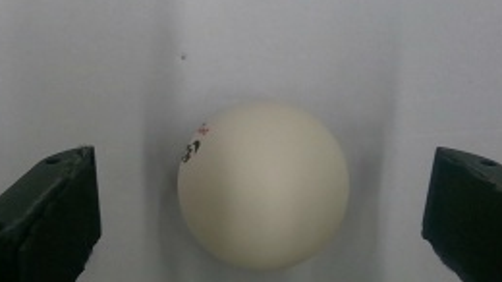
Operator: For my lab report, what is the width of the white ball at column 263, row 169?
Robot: I'd estimate 3.9 cm.
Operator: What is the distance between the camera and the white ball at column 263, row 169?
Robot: The depth is 8.9 cm.
